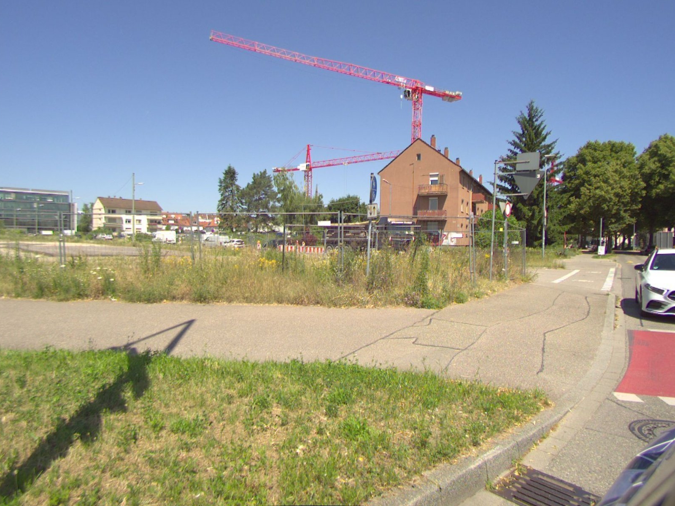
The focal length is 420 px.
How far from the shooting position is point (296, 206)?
67.7 m

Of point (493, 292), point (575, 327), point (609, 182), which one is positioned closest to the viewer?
point (575, 327)

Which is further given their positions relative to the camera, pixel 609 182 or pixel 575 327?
pixel 609 182

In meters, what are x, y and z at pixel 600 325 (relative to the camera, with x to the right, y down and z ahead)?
(4.79, 1.27, 7.95)

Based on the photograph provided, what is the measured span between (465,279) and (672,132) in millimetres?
72956

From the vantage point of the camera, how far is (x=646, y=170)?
63356mm

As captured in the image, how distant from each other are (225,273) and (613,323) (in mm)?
7634

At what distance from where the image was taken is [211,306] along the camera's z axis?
8.38 m

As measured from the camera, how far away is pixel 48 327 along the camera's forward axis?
20.7ft

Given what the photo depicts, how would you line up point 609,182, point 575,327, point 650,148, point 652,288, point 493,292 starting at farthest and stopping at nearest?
point 650,148
point 609,182
point 493,292
point 652,288
point 575,327

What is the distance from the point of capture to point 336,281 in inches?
388

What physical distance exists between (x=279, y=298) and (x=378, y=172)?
4438 centimetres

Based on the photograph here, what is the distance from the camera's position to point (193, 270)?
9436mm

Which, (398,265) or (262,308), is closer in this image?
(262,308)

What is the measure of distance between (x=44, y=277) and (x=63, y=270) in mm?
393

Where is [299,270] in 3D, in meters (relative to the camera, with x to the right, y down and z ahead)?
(-0.92, 0.39, 9.94)

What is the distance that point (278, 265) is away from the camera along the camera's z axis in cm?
1084

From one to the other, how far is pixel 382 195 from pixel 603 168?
126 feet

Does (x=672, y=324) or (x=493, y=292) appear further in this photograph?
(x=493, y=292)

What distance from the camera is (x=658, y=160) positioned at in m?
62.8

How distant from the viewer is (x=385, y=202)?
169 feet

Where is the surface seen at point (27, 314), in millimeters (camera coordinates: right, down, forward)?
(-5577, 1070, 7242)

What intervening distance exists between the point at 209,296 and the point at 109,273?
7.80 feet
